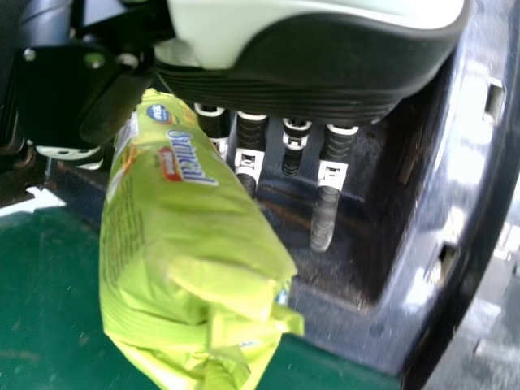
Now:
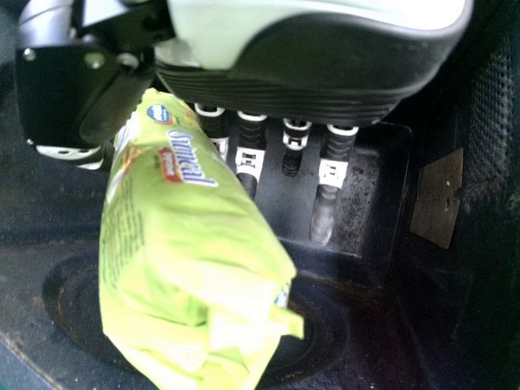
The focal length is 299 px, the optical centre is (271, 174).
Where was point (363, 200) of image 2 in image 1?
[371, 156]
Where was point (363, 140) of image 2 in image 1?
hidden
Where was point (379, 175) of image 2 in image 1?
[385, 138]
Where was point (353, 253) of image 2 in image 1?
[359, 196]
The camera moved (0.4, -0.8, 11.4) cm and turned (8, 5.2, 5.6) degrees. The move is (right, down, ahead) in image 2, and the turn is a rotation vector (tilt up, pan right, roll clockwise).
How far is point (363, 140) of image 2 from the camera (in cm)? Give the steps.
Match in image 1: hidden, so can't triangulate
Depth ~ 35.3 cm
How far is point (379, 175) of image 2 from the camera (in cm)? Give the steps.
Match in image 1: (385, 138)
Lens distortion: too large to triangulate
Depth ~ 34.4 cm
